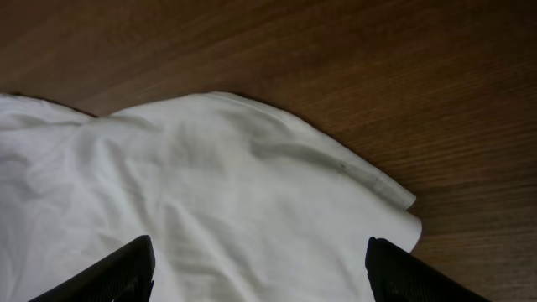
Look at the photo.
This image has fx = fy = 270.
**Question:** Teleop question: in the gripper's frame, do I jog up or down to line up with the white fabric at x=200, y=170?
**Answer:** Down.

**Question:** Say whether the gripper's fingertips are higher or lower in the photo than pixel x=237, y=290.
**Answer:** Higher.

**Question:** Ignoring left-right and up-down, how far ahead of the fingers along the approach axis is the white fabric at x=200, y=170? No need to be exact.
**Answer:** ~0.13 metres.

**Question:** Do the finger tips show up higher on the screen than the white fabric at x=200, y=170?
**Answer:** No.

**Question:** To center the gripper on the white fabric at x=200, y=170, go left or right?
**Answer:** Left.

